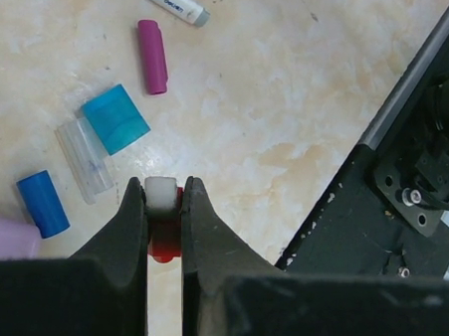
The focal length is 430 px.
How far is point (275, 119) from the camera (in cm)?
28.1
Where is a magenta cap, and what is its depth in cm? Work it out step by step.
Location: (149, 35)
Opposite edges: (148, 20), (158, 94)
Size in the image = √((158 - 148)² + (94 - 20)²) = 75 px
Physical size ≈ 4.2 cm
Depth = focal length × physical size / size in the image = 430 × 4.2 / 75 = 24.1 cm
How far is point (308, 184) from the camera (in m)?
0.285
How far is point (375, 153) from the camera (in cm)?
30.9
